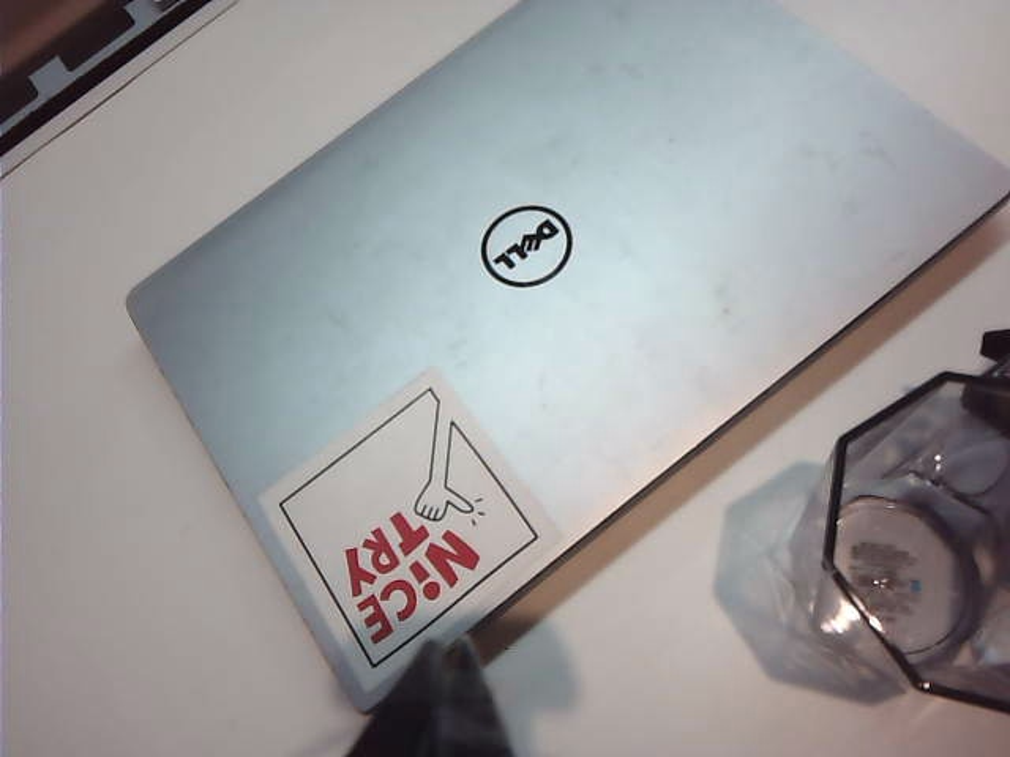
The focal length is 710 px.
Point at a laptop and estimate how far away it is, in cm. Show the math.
Location: (471, 327)
Edges: (240, 506), (832, 47)
Span in the image = √((832 − 240)² + (506 − 47)²) = 749 px
Physical span ≈ 32.0 cm
Distance = focal length × physical span ÷ span in the image = 710 × 32.0 ÷ 749 = 30.3 cm
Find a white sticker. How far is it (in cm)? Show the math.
Location: (407, 527)
Edges: (311, 603), (503, 459)
Span in the image = √((503 − 311)² + (603 − 459)²) = 240 px
Physical span ≈ 9.1 cm
Distance = focal length × physical span ÷ span in the image = 710 × 9.1 ÷ 240 = 26.9 cm
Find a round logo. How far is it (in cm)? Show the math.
Location: (527, 243)
Edges: (482, 246), (572, 246)
Span in the image = 572 − 482 = 90 px
Physical span ≈ 4.0 cm
Distance = focal length × physical span ÷ span in the image = 710 × 4.0 ÷ 90 = 31.6 cm
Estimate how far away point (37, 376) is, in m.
0.362
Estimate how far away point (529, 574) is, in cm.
26.4
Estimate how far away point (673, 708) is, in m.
0.258
